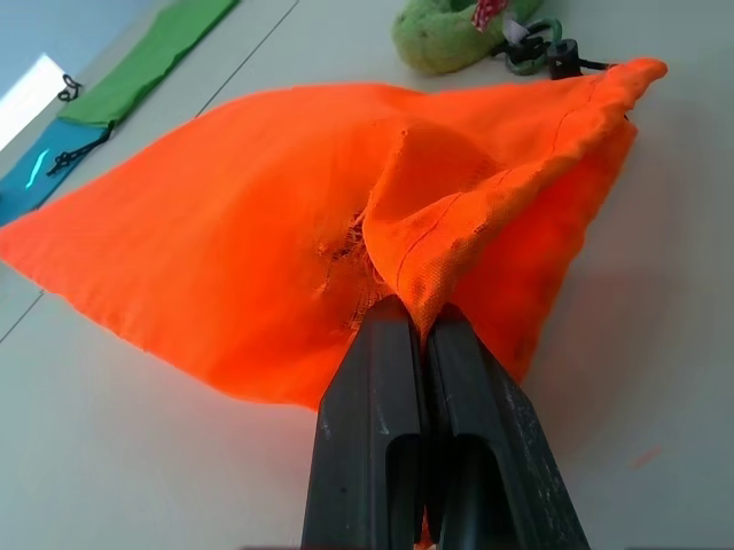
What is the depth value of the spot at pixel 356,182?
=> 13 centimeters.
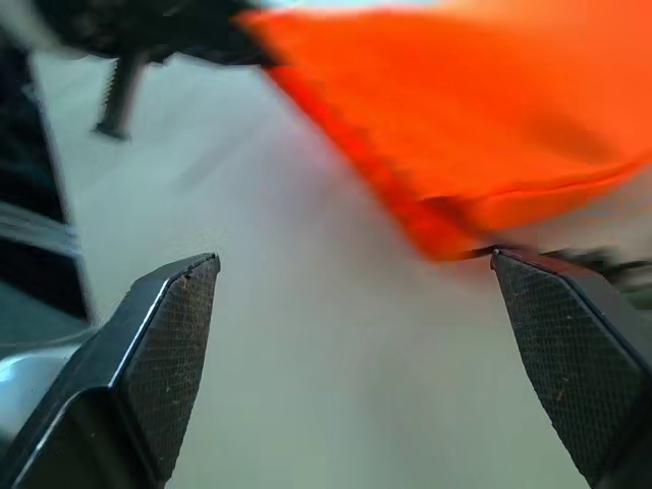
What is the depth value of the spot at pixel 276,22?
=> 15 centimeters.
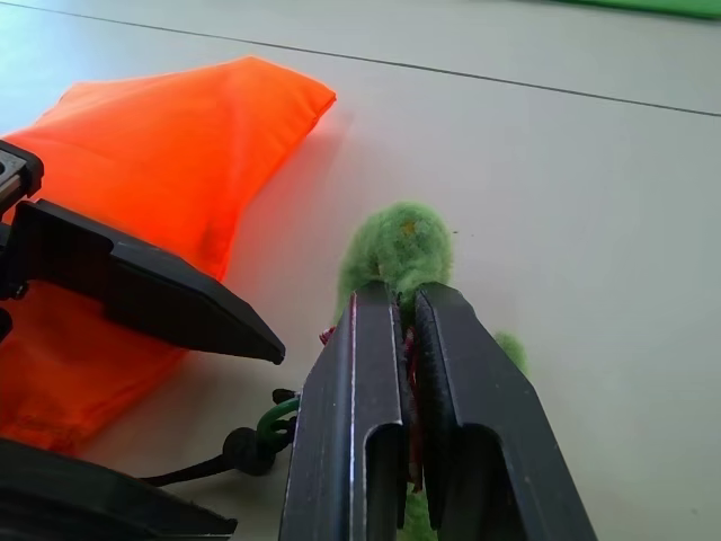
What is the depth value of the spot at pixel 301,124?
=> 19 centimeters.
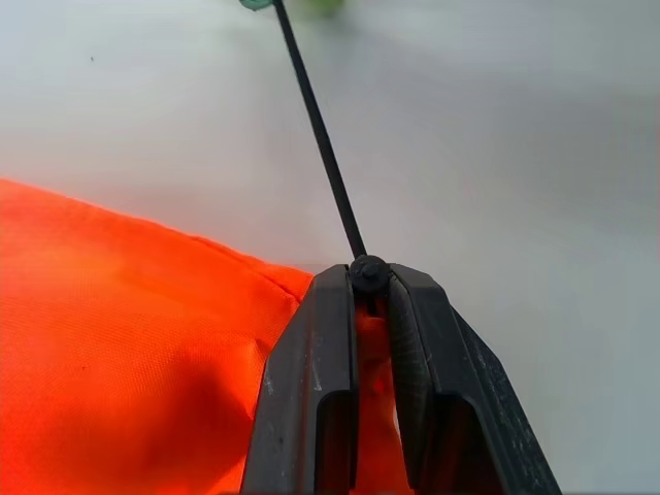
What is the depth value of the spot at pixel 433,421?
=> 6 centimeters.
